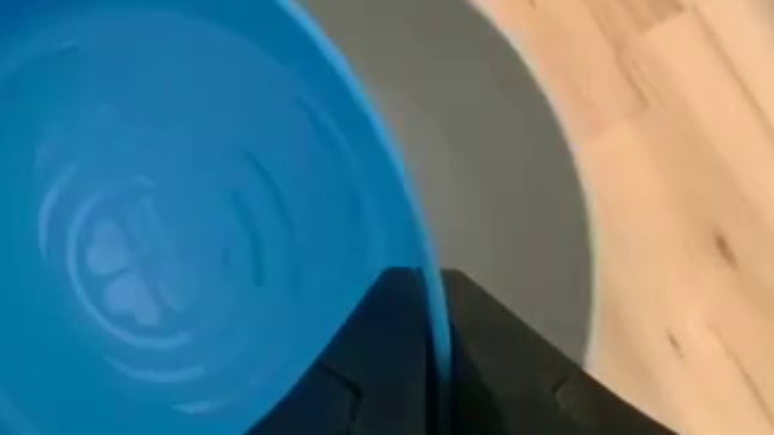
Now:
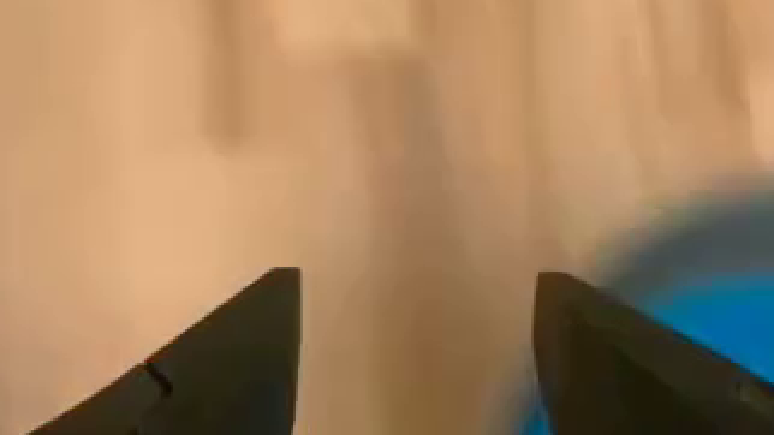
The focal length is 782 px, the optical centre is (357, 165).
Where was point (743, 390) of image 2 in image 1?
on the gripper
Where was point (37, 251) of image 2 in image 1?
out of view
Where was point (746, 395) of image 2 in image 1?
on the gripper
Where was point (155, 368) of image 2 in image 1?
on the gripper
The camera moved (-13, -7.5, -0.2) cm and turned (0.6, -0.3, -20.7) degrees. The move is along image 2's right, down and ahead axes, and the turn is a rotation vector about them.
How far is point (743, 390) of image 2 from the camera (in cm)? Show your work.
In image 1: it moves with the camera, so can't triangulate
Depth ≈ 7.1 cm
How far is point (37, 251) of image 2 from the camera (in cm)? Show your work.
In image 1: out of view, so can't triangulate
Depth ≈ 22.4 cm
